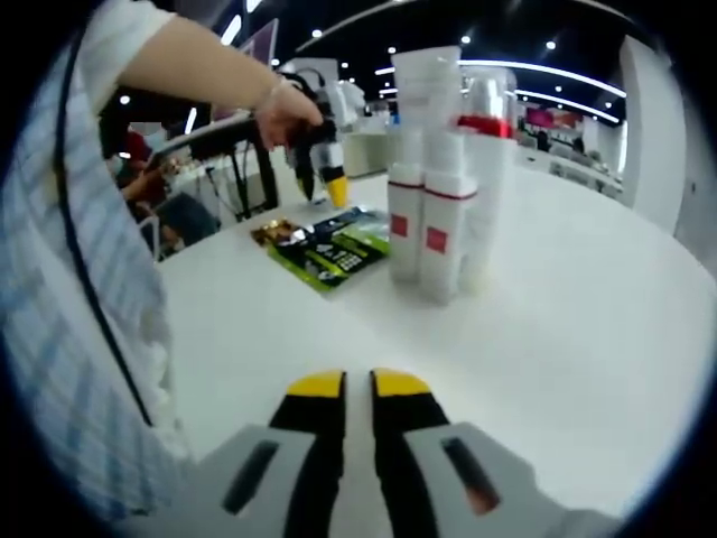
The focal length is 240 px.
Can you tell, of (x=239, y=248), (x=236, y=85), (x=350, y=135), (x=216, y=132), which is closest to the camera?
(x=236, y=85)

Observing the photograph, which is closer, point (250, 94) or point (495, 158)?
point (495, 158)

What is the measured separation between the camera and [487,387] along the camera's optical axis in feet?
0.35

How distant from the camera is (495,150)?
0.11 m

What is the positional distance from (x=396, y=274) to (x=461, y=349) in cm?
8.2

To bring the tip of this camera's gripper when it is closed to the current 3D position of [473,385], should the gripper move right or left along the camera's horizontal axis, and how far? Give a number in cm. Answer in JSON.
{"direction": "right", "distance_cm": 5.5}

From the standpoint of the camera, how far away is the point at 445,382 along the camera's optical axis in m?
0.12

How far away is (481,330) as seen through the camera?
0.14m

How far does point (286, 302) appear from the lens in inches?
7.32

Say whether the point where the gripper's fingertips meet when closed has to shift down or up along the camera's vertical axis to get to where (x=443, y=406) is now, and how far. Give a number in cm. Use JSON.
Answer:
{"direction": "down", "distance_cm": 2.0}

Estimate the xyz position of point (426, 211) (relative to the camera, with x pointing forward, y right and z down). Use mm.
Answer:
(140, 42, -35)

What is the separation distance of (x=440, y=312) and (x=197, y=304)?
0.22 m

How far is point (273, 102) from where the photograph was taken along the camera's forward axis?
0.739 ft

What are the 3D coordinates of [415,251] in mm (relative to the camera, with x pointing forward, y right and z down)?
(164, 40, -11)

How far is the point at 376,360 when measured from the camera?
5.34 inches

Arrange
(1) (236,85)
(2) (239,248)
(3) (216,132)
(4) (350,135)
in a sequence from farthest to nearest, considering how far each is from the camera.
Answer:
1. (4) (350,135)
2. (3) (216,132)
3. (2) (239,248)
4. (1) (236,85)

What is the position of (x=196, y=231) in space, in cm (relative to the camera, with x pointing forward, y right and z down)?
(94.4, -80.1, -17.6)

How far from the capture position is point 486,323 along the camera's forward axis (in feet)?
0.48

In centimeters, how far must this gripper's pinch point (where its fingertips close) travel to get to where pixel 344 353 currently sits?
2.5

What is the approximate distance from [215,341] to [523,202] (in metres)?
0.51

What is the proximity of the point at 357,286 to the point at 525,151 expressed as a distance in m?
2.33

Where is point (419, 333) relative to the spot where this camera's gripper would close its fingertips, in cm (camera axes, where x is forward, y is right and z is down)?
(2.2, 2.9, -1.1)

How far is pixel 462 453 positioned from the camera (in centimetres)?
4.8

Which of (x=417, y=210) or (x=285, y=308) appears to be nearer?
(x=417, y=210)

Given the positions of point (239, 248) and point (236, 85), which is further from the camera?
point (239, 248)

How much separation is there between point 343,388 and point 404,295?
0.10 metres

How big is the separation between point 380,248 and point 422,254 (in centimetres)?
8.3
